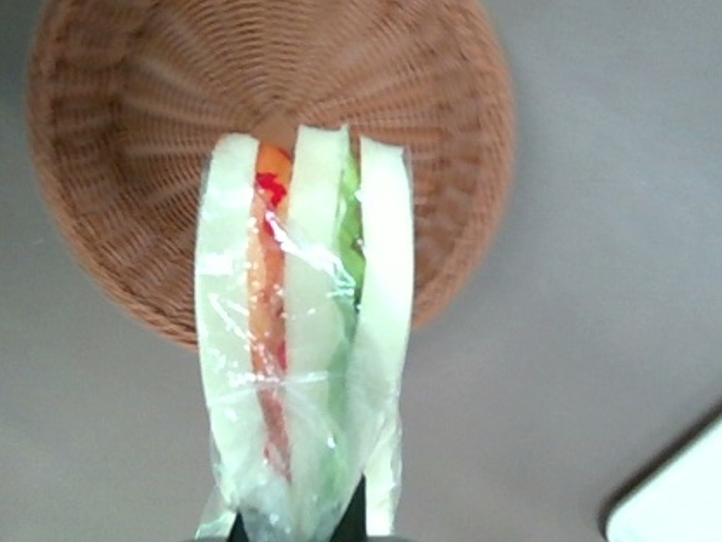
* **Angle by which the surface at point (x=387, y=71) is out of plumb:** 86°
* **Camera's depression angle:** 71°
